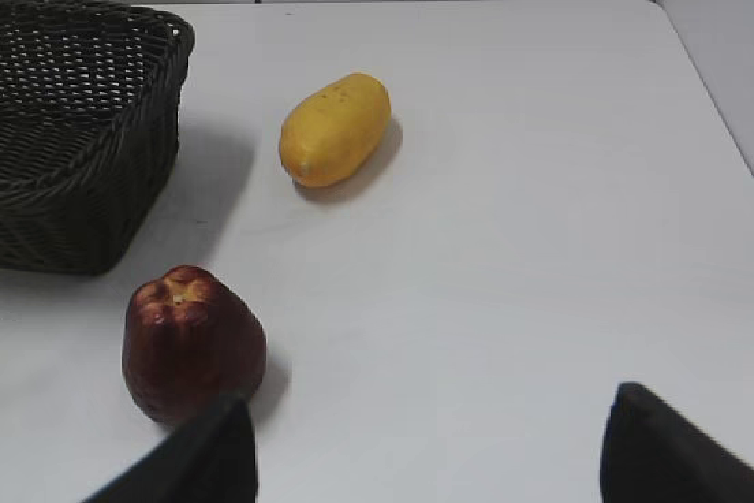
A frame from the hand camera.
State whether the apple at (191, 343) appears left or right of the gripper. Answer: For the apple at (191, 343), it's left.
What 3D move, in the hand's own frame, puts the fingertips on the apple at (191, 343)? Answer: It's 0.114 meters to the left, 0.080 meters down and 0.192 meters forward.
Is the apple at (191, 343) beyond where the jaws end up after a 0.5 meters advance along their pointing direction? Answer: No.
